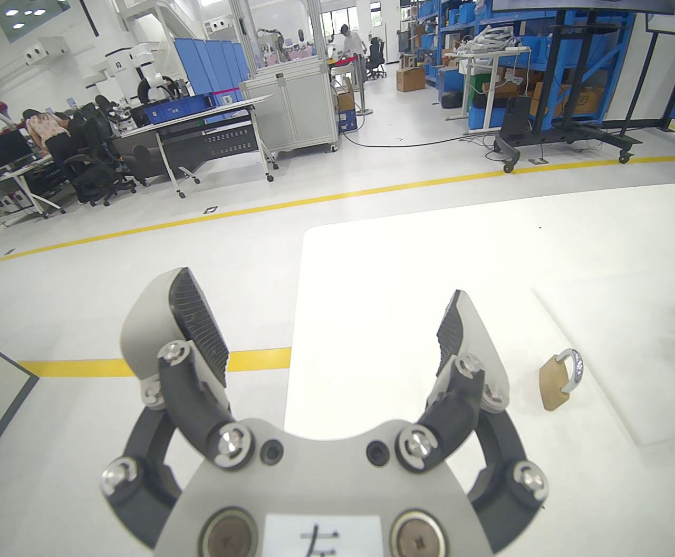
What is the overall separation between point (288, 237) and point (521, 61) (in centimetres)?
277.2

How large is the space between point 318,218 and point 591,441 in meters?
1.88

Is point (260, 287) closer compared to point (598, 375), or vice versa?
point (598, 375)

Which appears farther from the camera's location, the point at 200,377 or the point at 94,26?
the point at 94,26

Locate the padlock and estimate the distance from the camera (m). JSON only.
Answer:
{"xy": [560, 382], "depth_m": 0.223}

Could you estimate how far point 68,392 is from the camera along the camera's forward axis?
1208mm

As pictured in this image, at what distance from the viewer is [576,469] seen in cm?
19.8

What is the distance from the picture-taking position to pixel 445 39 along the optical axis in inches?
143.92

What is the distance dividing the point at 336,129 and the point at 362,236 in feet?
9.51

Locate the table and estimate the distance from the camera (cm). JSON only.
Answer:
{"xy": [396, 265], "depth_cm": 41.2}

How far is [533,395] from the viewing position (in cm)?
24.6

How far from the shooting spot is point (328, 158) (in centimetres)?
282.4

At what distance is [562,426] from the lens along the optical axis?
22.2cm

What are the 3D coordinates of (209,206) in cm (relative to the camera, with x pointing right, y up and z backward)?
(-121.0, 73.2, -253.4)

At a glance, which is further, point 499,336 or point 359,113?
point 359,113

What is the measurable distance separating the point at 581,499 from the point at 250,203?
8.404 feet

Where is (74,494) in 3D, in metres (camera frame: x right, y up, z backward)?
(-1.001, -0.850, -0.864)

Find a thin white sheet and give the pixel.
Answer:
(616,358)

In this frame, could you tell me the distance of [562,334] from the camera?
282 mm

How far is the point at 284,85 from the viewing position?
2.54 m
